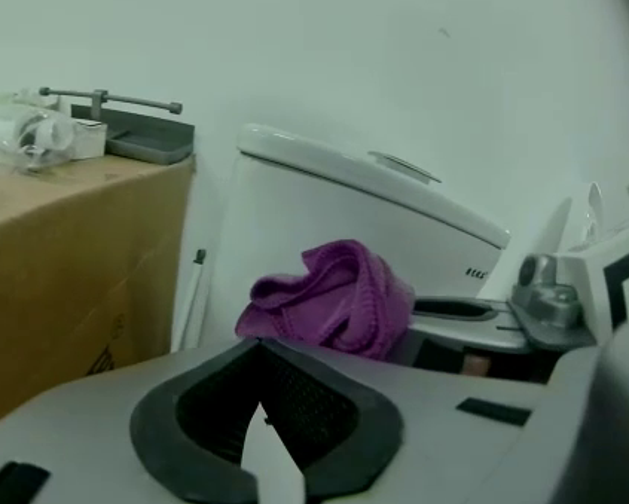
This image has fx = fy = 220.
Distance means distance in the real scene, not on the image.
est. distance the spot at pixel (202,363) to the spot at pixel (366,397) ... 5.9 cm
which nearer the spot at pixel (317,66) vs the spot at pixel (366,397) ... The spot at pixel (366,397)
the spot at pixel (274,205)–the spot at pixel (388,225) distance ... 11.3 cm
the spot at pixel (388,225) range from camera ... 22.3 cm
